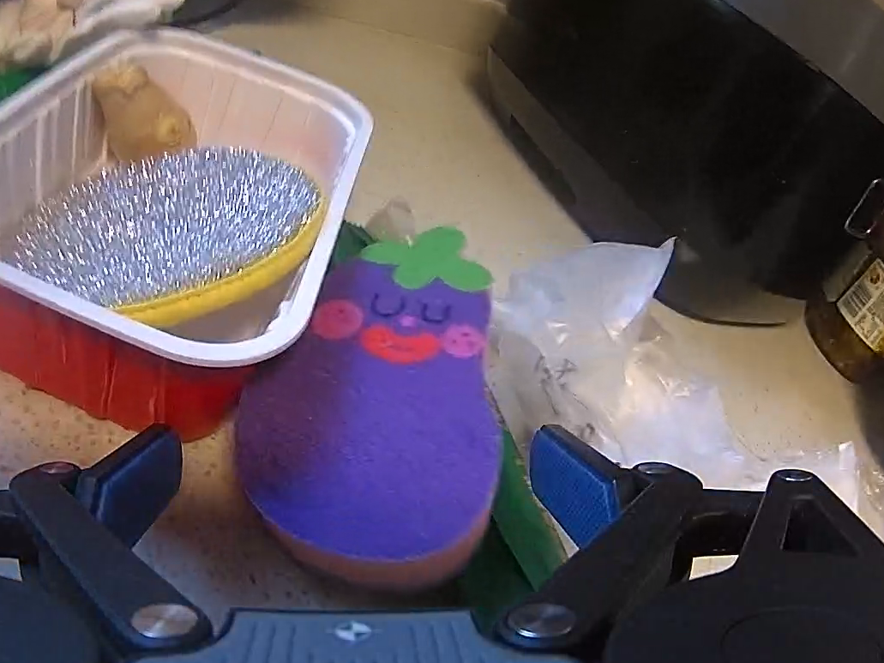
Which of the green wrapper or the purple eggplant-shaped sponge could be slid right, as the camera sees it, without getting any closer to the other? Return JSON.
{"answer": "the green wrapper"}
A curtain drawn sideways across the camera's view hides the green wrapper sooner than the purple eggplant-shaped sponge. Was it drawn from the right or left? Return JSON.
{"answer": "right"}
